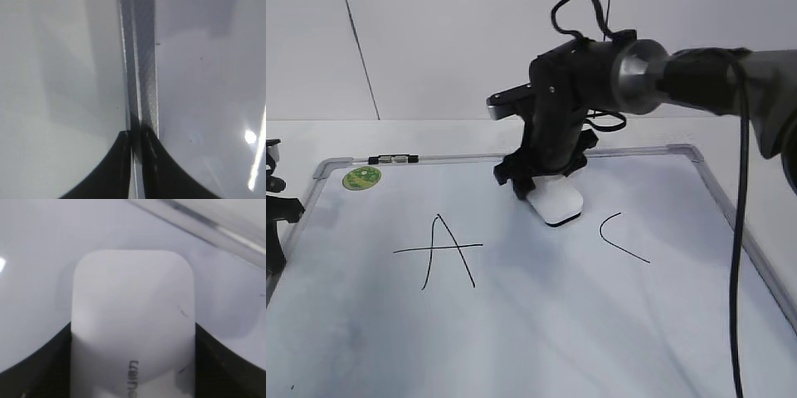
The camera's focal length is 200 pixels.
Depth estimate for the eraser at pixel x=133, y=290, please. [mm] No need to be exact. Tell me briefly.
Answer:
Depth: 99 mm.
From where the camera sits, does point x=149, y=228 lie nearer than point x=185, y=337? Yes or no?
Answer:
no
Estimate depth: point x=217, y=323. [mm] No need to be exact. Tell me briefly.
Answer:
Around 137 mm.
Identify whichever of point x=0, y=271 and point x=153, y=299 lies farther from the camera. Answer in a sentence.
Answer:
Point x=0, y=271, it's more distant.
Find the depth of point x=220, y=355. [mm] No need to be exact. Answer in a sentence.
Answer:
The camera is 79 mm from point x=220, y=355.
